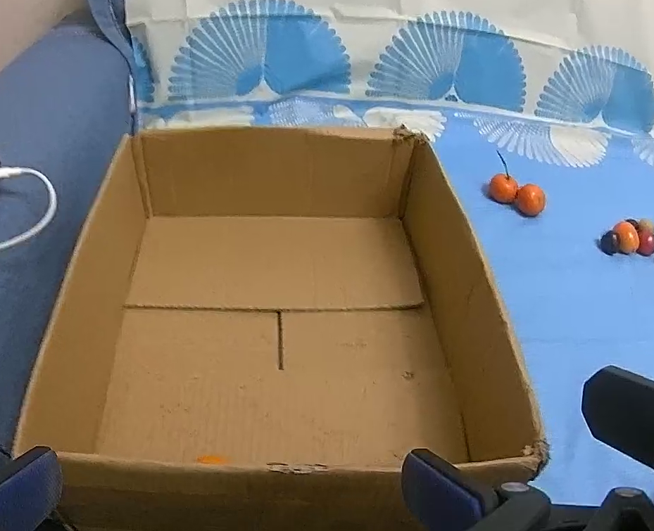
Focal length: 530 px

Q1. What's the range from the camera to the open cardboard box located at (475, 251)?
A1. 14.4 inches

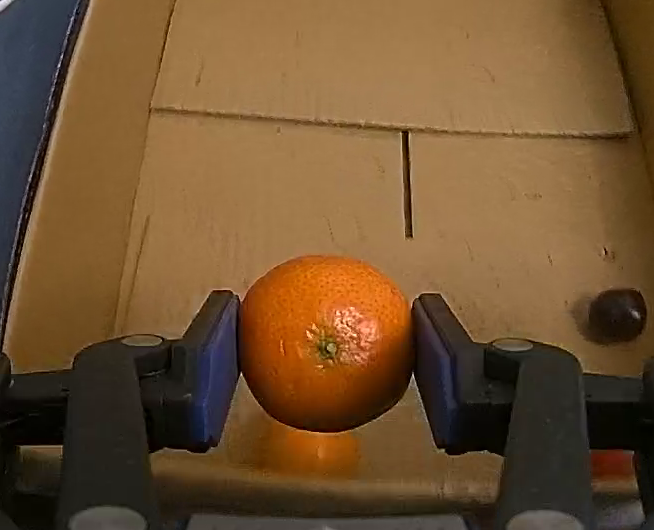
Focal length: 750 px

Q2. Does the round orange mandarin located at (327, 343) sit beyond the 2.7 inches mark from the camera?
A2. Yep

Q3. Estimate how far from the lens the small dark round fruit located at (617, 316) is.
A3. 12.6 inches

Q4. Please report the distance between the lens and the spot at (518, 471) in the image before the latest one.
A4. 9.5 inches

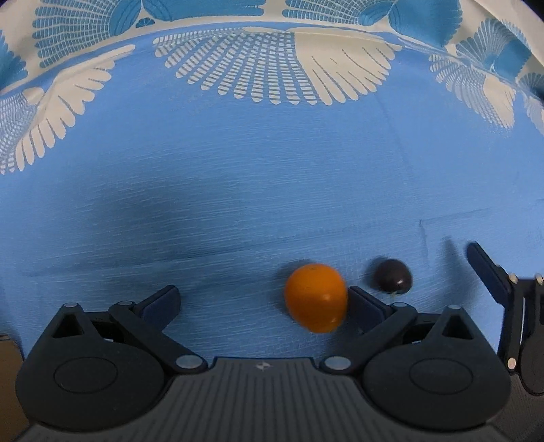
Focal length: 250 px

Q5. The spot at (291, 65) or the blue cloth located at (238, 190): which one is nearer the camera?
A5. The blue cloth located at (238, 190)

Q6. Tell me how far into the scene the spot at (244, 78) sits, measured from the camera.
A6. 7.4 inches

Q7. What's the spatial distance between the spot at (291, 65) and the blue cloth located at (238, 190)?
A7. 5.3 inches

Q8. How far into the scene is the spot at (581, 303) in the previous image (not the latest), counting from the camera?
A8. 13.5 inches

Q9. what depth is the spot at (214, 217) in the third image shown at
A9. 6.2 inches

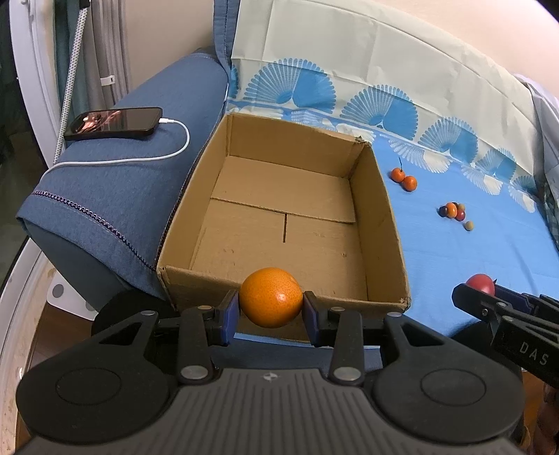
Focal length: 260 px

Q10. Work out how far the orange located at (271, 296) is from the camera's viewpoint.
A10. 5.2 inches

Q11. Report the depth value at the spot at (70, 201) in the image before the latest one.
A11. 6.0 inches

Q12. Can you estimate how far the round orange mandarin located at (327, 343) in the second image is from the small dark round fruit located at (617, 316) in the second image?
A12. 9.1 inches

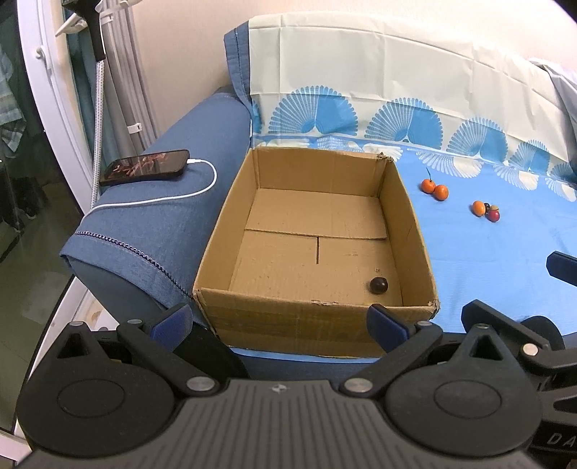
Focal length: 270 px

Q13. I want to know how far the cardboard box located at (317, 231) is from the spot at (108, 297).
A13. 14.5 inches

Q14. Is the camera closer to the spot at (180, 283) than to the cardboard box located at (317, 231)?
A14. Yep

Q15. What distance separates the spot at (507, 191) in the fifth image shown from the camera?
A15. 23.9 inches

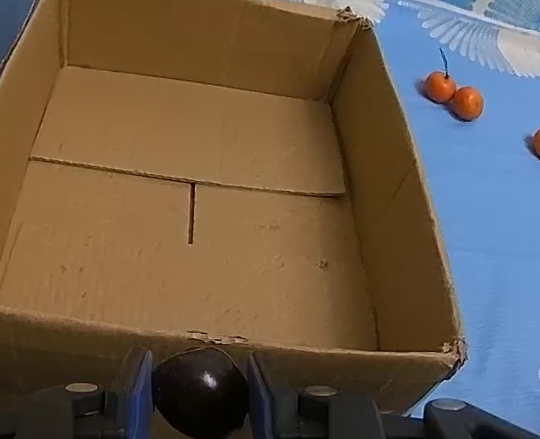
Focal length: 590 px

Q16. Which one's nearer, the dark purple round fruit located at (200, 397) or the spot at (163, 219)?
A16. The dark purple round fruit located at (200, 397)

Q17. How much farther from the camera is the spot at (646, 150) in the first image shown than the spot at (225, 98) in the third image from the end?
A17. 5.4 inches

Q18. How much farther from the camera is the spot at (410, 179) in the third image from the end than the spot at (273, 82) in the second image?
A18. 7.4 inches

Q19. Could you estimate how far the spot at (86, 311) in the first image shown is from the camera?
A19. 13.2 inches

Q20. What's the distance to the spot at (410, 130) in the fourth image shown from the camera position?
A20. 28.7 inches

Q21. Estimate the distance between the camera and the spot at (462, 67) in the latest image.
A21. 29.1 inches

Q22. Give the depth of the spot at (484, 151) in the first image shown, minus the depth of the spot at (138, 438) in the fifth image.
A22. 27.2 inches

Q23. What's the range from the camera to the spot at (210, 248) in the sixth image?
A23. 17.0 inches

